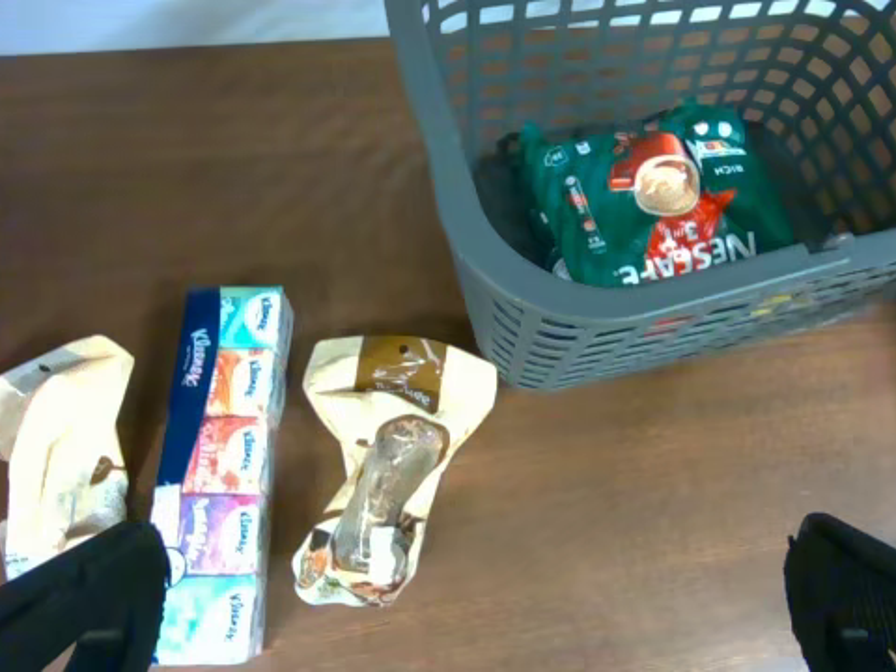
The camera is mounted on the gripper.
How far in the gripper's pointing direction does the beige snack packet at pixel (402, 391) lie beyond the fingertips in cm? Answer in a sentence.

Moving straight along its axis, the tool tip reaches the level of the beige snack packet at pixel (402, 391) after 33.0 centimeters.

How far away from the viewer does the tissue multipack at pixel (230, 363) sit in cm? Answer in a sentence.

Along the camera's viewing axis, the tissue multipack is 45.0 centimeters out.

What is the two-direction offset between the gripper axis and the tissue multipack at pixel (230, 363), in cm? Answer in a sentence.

Aligning the claw with the tissue multipack at pixel (230, 363) in gripper coordinates takes 19.8 centimeters left and 14.3 centimeters down.

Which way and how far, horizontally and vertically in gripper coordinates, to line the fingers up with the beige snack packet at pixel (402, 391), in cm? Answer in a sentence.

To center the beige snack packet at pixel (402, 391) on the tool axis, the gripper moves 7.2 centimeters left and 17.0 centimeters down.

